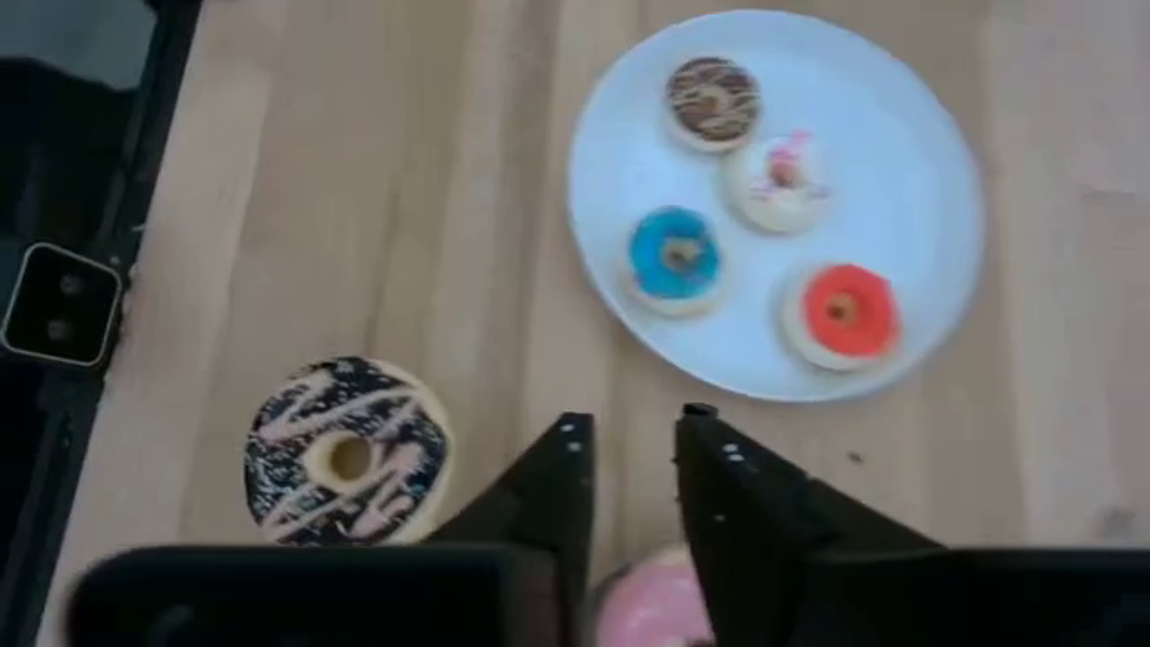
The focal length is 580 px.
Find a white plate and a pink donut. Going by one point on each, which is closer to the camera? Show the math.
White plate: pixel (908, 162), depth ~ 27.8 cm
Pink donut: pixel (649, 608), depth ~ 21.4 cm
Comparison: 21.4 < 27.8
Closer to the camera: pink donut
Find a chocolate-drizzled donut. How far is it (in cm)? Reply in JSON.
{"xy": [342, 448], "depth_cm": 22.5}
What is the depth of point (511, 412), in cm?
25.6
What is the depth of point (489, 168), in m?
0.286
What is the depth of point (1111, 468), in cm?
26.3
